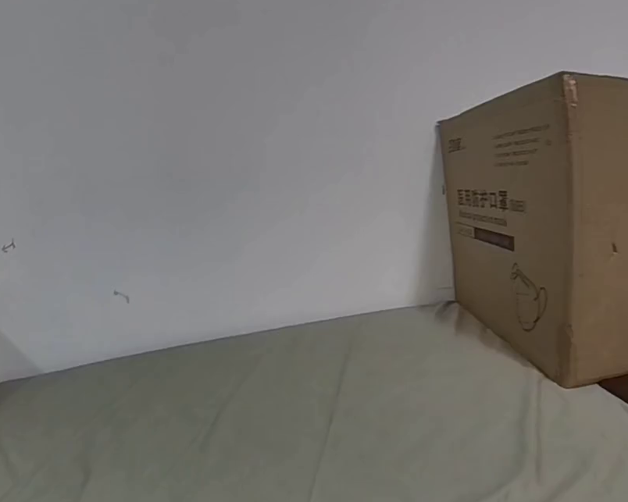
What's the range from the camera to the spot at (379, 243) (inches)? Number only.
47.2
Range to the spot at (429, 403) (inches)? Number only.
25.6
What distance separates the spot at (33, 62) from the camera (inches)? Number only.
42.7
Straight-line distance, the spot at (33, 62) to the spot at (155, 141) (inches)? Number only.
19.1
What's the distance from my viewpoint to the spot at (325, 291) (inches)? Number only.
47.6
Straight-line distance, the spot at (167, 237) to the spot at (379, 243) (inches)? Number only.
22.4
